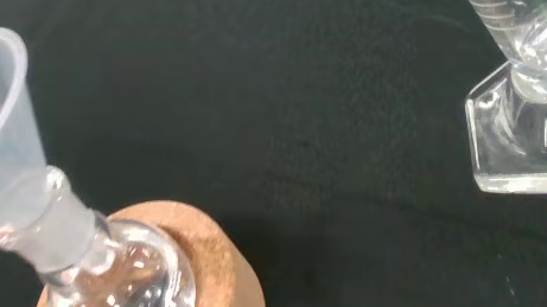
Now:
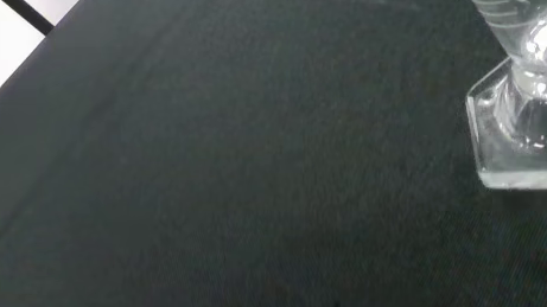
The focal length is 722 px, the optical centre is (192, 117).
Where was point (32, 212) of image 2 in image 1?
hidden
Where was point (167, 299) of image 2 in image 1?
[179, 138]
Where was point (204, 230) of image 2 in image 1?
[199, 95]
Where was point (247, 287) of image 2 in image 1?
[242, 133]
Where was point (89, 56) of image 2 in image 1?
out of view
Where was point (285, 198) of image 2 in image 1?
[261, 80]
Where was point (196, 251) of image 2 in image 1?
[195, 109]
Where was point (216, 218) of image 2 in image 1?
[208, 88]
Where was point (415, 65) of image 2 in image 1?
[347, 2]
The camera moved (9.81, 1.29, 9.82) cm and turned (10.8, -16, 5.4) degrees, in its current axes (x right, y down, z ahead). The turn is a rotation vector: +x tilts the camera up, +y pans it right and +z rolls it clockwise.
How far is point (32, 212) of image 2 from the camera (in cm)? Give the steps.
Match in image 1: hidden, so can't triangulate
Depth: about 34.7 cm
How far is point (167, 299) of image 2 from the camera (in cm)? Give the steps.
Match in image 1: (179, 138)
Lens distortion: small
Without the rotation = (179, 138) rotated by (-10.8, 16, -5.4) degrees = (397, 272)
Parallax in x = 397 - 167 = 230 px
Pixels from centre = 397 - 192 = 205 px
Depth = (focal length * move right - pixels from centre * move ahead) / parallax = (722 * 9.81 - 205 * 9.82) / 230 = (7082.82 - 2013.1) / 230 = 5069.72 / 230 = 22.0 cm
